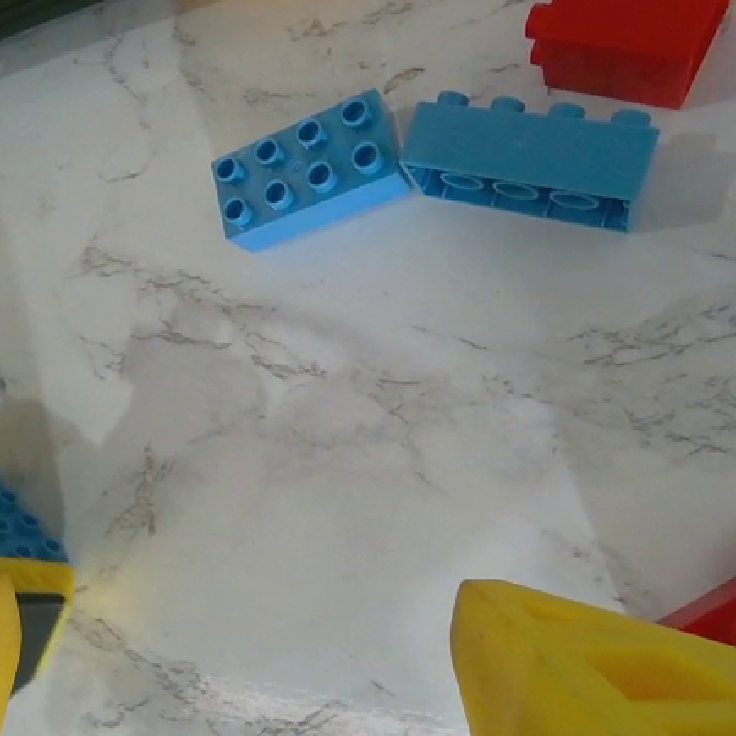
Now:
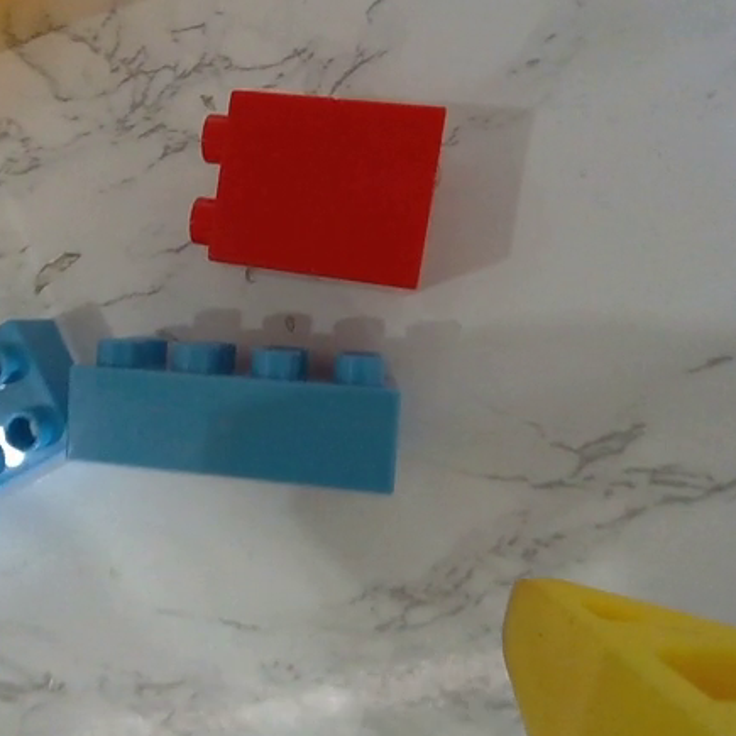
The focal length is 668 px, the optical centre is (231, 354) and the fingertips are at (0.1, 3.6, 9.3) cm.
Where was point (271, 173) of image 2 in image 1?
out of view
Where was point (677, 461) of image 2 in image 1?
out of view
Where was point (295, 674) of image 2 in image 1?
[509, 388]
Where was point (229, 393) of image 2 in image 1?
[527, 122]
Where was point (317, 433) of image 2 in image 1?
[587, 154]
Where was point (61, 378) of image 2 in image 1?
[394, 137]
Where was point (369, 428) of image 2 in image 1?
[629, 153]
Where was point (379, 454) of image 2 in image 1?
[632, 175]
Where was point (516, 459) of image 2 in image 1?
out of view
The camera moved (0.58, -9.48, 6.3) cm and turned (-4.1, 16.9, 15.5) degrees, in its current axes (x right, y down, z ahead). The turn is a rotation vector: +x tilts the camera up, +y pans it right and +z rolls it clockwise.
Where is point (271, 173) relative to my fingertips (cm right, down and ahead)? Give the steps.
Match in image 1: out of view, so can't triangulate
Depth ≈ 12.0 cm
Right of the camera = (x - centre x) · depth / focal length = (271 - 231) · 12.0 / 668 = 0.7 cm
Down from the camera = (y - centre y) · depth / focal length = (173 - 354) · 12.0 / 668 = -3.3 cm
Offset = (right, down, depth) - fingertips = (0.7, -3.3, 12.0) - (0.1, 3.6, 9.3) = (0.6, -6.9, 2.7) cm
Is that point where the fingertips would close? no
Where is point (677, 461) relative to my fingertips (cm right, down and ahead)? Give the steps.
Match in image 1: out of view, so can't triangulate
Depth ≈ 13.6 cm
Right of the camera = (x - centre x) · depth / focal length = (677 - 231) · 13.6 / 668 = 9.1 cm
Down from the camera = (y - centre y) · depth / focal length = (461 - 354) · 13.6 / 668 = 2.2 cm
Offset = (right, down, depth) - fingertips = (9.1, 2.2, 13.6) - (0.1, 3.6, 9.3) = (9.0, -1.4, 4.3) cm
Is that point where the fingertips would close? no
